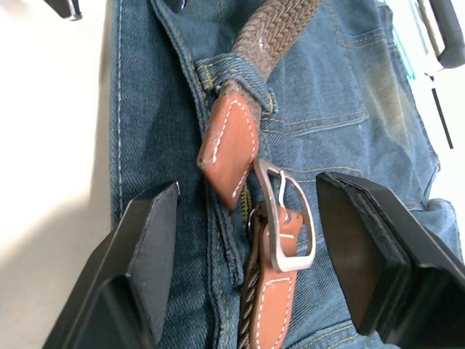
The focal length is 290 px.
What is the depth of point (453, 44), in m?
0.502
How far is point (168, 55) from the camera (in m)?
0.123
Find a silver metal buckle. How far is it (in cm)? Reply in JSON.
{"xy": [283, 263], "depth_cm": 10.1}
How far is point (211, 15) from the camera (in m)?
0.152
